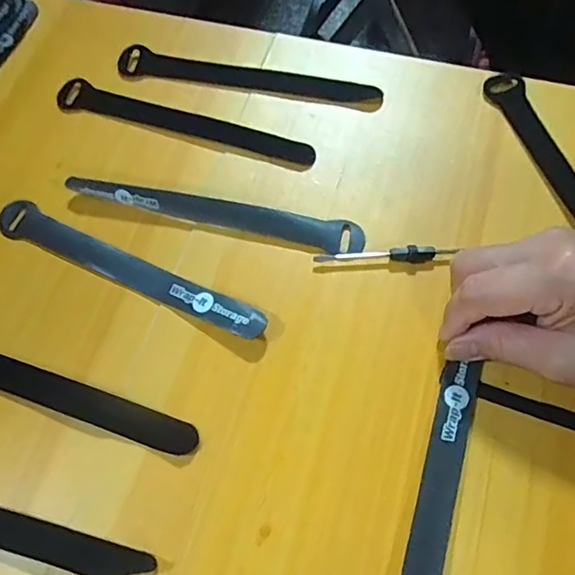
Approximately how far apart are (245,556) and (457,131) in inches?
11.58

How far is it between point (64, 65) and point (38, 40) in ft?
0.104

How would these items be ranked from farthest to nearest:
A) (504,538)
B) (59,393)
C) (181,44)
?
(181,44), (59,393), (504,538)

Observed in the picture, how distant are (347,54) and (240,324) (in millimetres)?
222

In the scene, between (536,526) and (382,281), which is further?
(382,281)

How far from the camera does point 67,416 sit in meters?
0.298

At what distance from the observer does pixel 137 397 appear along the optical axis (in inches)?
11.74

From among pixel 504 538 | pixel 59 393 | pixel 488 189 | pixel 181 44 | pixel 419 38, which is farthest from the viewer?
pixel 419 38

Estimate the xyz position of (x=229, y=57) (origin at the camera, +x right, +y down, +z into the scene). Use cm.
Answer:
(-4.4, -17.3, 39.4)

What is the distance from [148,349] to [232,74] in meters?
0.213

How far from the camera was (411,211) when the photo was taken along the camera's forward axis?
335 millimetres

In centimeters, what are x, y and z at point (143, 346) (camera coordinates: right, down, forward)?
(-8.6, 3.5, 31.2)

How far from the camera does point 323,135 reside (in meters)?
0.365

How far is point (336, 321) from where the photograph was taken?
0.311 metres

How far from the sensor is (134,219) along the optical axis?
0.348m

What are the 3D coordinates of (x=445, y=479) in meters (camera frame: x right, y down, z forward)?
(0.082, 0.100, 0.273)

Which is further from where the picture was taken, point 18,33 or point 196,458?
point 18,33

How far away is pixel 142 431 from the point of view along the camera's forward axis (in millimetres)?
291

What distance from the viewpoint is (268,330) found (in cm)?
31.0

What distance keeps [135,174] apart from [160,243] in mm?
60

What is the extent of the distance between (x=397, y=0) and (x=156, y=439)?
0.686 meters

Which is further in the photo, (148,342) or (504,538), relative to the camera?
(148,342)

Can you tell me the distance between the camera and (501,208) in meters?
0.329
